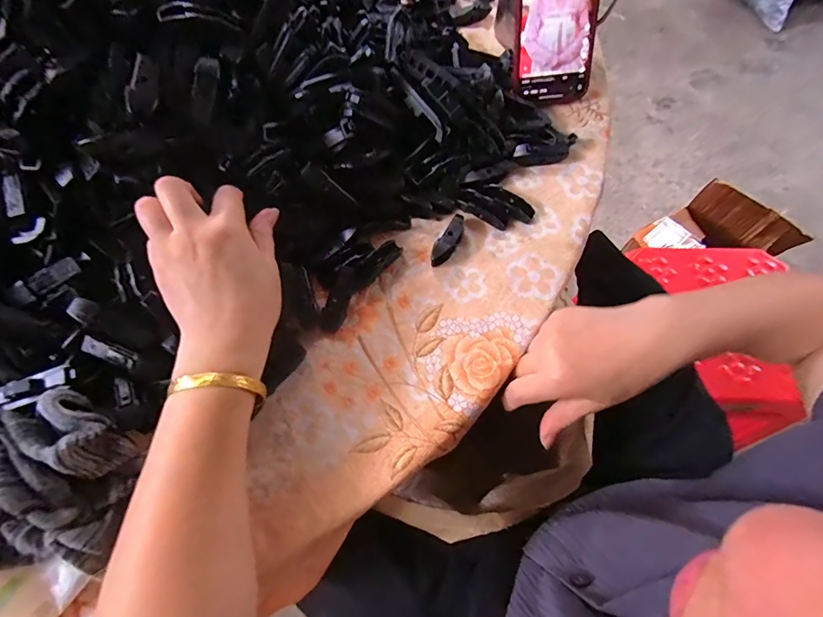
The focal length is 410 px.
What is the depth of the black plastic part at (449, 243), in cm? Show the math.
Edge pixels: (464, 219), (431, 265)
Real size ≈ 4.9 cm
Size in the image = √((464 − 431)² + (265 − 219)²) = 57 px
Depth = focal length × real size / size in the image = 410 × 4.9 / 57 = 35.2 cm
